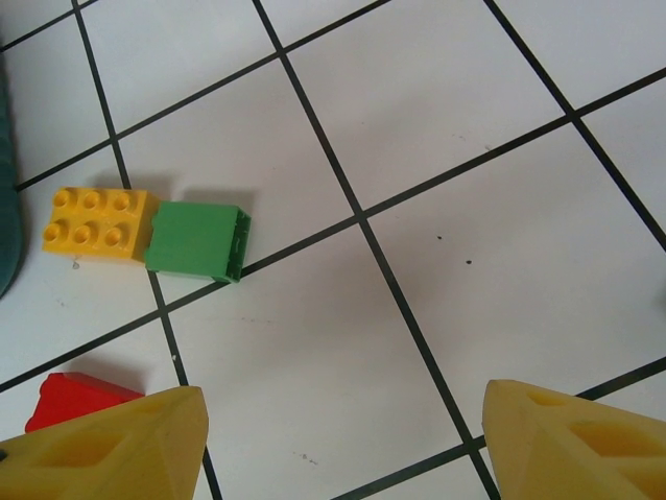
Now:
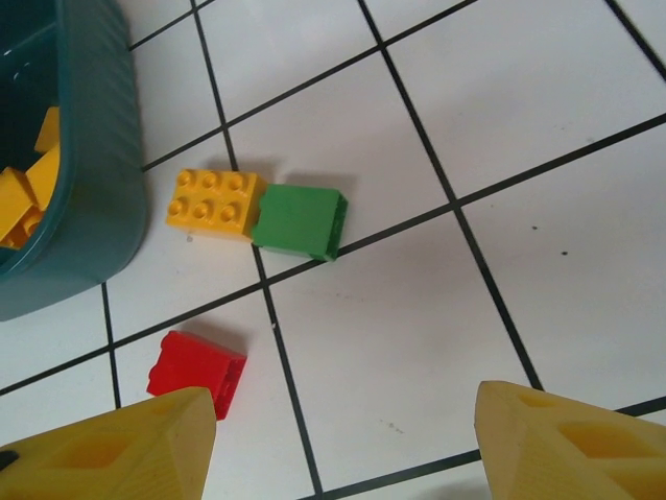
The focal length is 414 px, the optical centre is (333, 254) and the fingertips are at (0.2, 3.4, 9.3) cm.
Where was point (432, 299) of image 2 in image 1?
[342, 318]
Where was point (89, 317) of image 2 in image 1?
out of view
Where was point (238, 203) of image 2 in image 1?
[126, 224]
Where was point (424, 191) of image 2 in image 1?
[329, 204]
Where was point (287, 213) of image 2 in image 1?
[182, 233]
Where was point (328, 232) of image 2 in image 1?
[227, 252]
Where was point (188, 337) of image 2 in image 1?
[73, 379]
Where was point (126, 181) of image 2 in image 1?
out of view
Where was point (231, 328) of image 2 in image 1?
[124, 364]
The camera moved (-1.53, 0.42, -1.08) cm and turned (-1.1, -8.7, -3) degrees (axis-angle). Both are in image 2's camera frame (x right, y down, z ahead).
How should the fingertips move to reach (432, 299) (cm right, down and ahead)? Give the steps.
Match in image 1: (342, 318)
Lens distortion: small
Without the rotation = (342, 318) rotated by (1.1, 8.7, 3) degrees = (402, 313)
Disparity in x = 402 − 432 = -30 px
Pixels from centre = 402 − 333 = 69 px
Depth = (focal length × move right − pixels from centre × move ahead) / disparity = (414 × (-1.53) − 69 × (-1.08)) / (-30) = (-633.42 − (-74.52)) / (-30) = -558.9 / (-30) = 18.6 cm
Right of the camera = (x − centre x) × depth / focal length = (432 − 333) × 18.6 / 414 = 4.4 cm
Down from the camera = (y − centre y) × depth / focal length = (299 − 254) × 18.6 / 414 = 2.0 cm
From the fingertips = (right, down, depth) − fingertips = (4.4, 2.0, 18.6) − (0.2, 3.4, 9.3) = (4.2, -1.4, 9.3) cm
Between the fingers? no
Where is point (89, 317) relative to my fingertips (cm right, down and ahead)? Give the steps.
Match in image 1: out of view, so can't triangulate
Depth by eye ≈ 24.0 cm
Right of the camera ≈ -14.3 cm
Down from the camera ≈ 3.7 cm
From the fingertips = (right, down, depth) − fingertips = (-14.3, 3.7, 24.0) − (0.2, 3.4, 9.3) = (-14.5, 0.3, 14.7) cm
Between the fingers? no
